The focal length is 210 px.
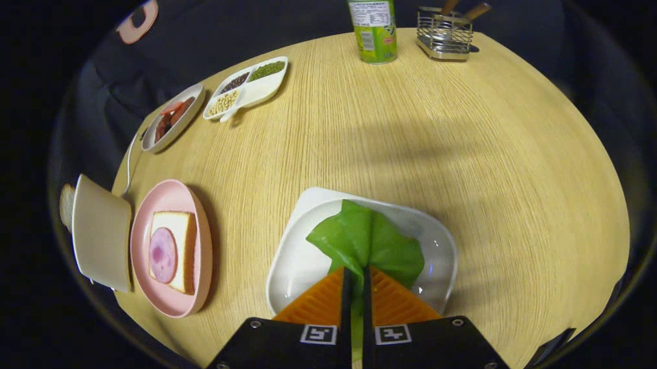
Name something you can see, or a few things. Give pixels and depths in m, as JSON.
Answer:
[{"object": "table", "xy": [457, 136], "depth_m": 0.191}]

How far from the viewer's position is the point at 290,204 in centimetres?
20.7

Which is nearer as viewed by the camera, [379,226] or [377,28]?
[379,226]

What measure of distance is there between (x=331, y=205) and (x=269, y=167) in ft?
0.321

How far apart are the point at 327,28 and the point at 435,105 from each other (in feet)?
1.509

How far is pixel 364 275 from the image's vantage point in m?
0.125

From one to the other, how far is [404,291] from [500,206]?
13.1 cm

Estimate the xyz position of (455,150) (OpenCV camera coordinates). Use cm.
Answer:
(12.7, -4.0, 18.5)

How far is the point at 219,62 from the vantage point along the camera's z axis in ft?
1.781

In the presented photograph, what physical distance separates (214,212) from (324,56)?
349 mm

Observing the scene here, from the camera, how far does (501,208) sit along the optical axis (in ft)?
0.476

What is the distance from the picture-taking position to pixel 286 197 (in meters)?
0.212

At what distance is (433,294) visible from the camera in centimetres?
12.7

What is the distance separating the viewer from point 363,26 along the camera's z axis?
0.212m

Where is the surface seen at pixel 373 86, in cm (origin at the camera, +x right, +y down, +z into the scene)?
(5.7, -15.5, 25.9)

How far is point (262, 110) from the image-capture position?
0.974 feet

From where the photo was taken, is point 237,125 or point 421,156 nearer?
point 421,156
